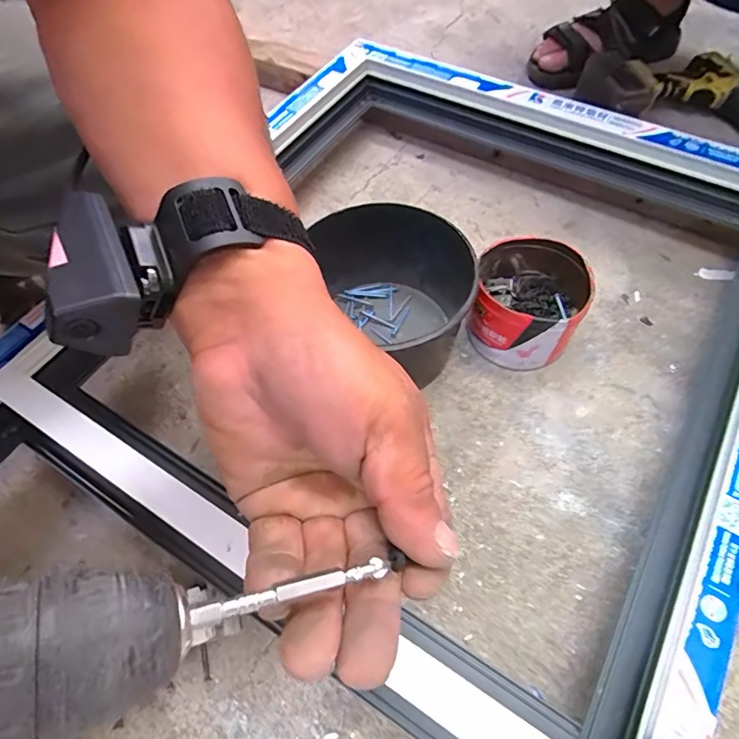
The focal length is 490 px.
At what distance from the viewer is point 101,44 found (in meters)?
0.220

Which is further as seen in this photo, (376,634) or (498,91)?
(498,91)

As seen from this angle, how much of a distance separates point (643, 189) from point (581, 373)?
0.254 metres

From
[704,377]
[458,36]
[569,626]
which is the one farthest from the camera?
[458,36]

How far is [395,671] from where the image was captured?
309mm

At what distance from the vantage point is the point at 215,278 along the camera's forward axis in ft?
0.641

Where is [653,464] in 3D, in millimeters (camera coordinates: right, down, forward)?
(265, 88, 457)

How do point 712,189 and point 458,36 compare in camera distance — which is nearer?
point 712,189

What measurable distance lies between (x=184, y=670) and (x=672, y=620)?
36.3 cm

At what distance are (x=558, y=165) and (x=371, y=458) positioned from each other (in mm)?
589

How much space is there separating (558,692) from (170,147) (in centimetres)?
44.5

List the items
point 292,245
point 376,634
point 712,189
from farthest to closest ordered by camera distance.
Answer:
point 712,189 > point 292,245 > point 376,634

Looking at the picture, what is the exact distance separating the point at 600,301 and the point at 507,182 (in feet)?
0.752

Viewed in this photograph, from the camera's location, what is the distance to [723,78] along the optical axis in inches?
26.50

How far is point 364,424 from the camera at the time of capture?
171 millimetres

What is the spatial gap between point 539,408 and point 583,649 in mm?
212

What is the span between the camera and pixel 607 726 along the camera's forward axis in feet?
1.028

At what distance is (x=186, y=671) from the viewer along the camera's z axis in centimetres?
39.4

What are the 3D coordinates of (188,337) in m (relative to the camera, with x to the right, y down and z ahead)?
(-0.075, -0.013, 0.201)

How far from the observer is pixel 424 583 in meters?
0.173

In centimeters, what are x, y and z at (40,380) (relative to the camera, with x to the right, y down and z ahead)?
(-28.7, 1.0, 42.7)

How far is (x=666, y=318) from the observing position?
539 mm

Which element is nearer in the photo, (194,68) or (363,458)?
(363,458)
